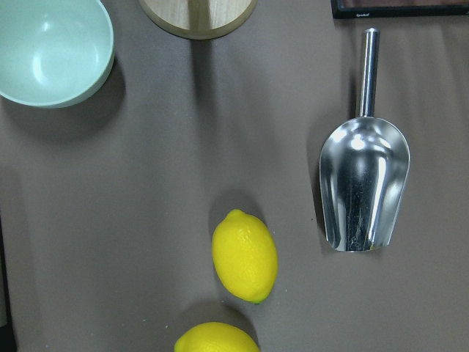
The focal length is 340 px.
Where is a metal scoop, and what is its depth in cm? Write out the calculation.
Pixel: (365, 158)
Opposite edges: (332, 133), (409, 153)
Size in pixels = √((409 - 332)² + (153 - 133)²) = 80 px
Physical size ≈ 8.4 cm
Distance from the camera = focal length × physical size / size in pixels = 340 × 8.4 / 80 = 35.7 cm
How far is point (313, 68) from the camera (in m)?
0.41
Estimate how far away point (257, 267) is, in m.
0.31
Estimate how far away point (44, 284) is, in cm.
35.7
